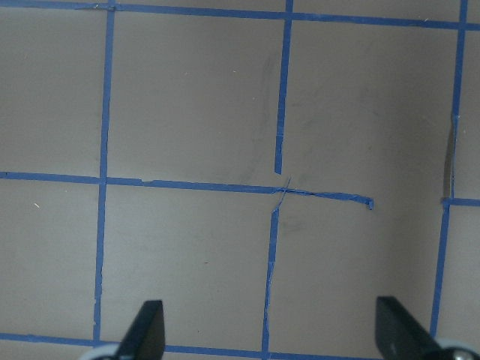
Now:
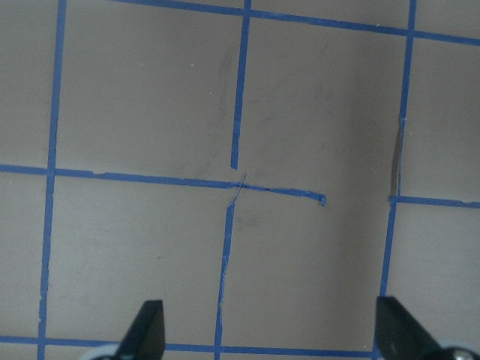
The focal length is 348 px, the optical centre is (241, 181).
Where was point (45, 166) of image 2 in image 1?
[97, 175]
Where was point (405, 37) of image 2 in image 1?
[456, 31]
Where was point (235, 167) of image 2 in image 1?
[279, 172]
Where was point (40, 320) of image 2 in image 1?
[94, 323]
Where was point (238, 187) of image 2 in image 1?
[283, 192]
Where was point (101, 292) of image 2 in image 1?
[151, 297]
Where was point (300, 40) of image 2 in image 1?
[343, 41]
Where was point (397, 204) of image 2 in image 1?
[451, 207]
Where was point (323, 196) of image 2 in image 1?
[371, 200]
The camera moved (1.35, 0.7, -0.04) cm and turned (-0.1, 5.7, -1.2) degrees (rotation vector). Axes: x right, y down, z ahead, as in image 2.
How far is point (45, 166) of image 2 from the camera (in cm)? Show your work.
Match in image 1: (97, 175)
Lens distortion: small
With the camera's turn undone = (97, 175) rotated by (0.1, -5.7, 1.2) degrees = (55, 171)
Disparity in x = 55 − 45 = 10 px
Pixels from centre = 55 − 241 = -186 px
Depth = (focal length × move right − pixels from centre × move ahead) ÷ disparity = (348 × 1.35 − (-186) × (-0.04)) ÷ 10 = (469.8 − 7.44) ÷ 10 = 462.36 ÷ 10 = 46.2 cm
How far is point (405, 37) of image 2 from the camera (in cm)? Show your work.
Match in image 1: (456, 31)
Lens distortion: small
With the camera's turn undone = (456, 31) rotated by (0.1, -5.7, 1.2) degrees = (414, 42)
Disparity in x = 414 − 405 = 9 px, too small to triangulate
Estimated depth ≈ 49.3 cm
